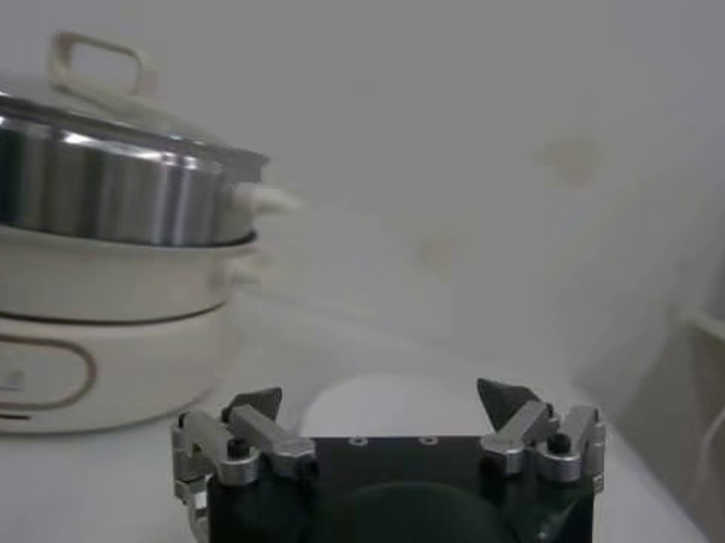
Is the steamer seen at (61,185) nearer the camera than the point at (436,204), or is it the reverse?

The steamer seen at (61,185)

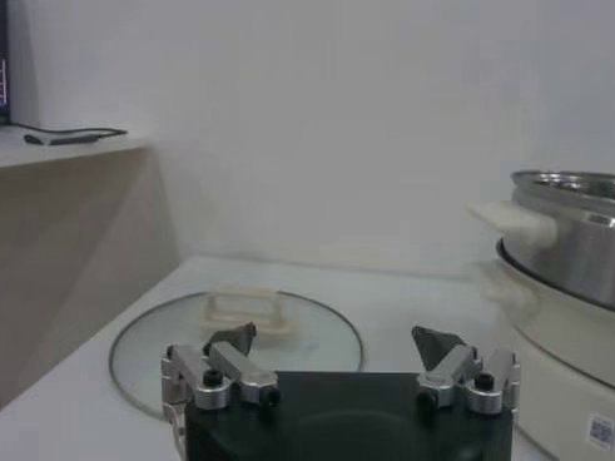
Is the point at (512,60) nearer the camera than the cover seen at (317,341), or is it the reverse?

The cover seen at (317,341)

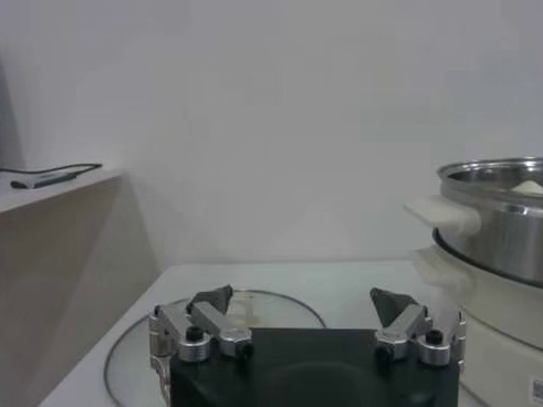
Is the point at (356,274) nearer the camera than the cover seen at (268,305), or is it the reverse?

The cover seen at (268,305)

